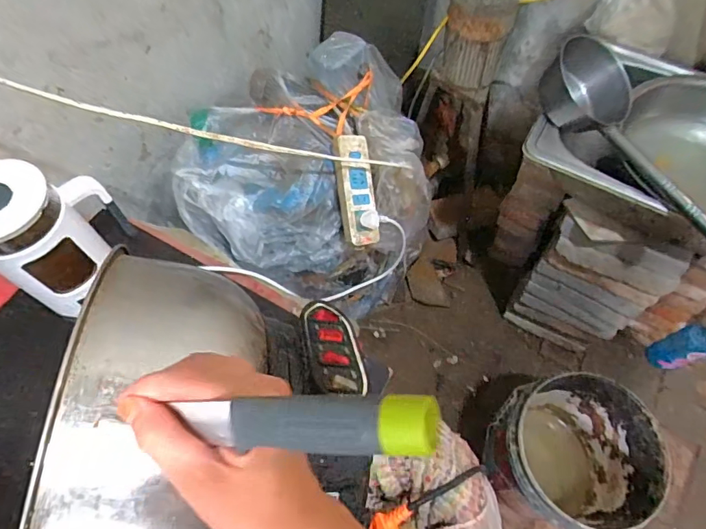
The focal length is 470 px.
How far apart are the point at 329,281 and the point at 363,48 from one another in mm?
414

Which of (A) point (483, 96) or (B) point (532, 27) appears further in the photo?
(B) point (532, 27)

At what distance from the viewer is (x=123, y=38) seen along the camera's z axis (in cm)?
73.8

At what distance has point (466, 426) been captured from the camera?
127.9cm

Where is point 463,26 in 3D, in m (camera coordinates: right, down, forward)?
(0.228, -0.489, 0.959)

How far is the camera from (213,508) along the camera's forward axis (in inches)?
9.19

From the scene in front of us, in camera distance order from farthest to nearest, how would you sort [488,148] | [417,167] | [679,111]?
[488,148] > [679,111] > [417,167]

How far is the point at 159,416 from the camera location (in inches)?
9.51

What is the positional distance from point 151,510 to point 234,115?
60.5cm

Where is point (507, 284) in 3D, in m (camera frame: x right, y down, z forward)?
(0.456, 0.058, 1.365)

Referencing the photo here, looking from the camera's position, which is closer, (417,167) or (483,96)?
(417,167)

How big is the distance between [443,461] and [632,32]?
93.3cm

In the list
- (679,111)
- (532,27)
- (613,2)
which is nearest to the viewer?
(679,111)

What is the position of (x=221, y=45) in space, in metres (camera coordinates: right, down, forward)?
(-0.248, -0.416, 0.906)

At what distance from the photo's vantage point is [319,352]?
1.297 feet

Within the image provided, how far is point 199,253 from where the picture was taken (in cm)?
73.0

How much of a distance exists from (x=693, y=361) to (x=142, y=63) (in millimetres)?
1432

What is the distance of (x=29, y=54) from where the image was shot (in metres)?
0.642

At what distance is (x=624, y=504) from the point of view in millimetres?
971

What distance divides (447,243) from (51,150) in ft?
3.241

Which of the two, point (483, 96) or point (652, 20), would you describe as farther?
point (483, 96)

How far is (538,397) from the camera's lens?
1.178m

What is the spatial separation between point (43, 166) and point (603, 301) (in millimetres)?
1100
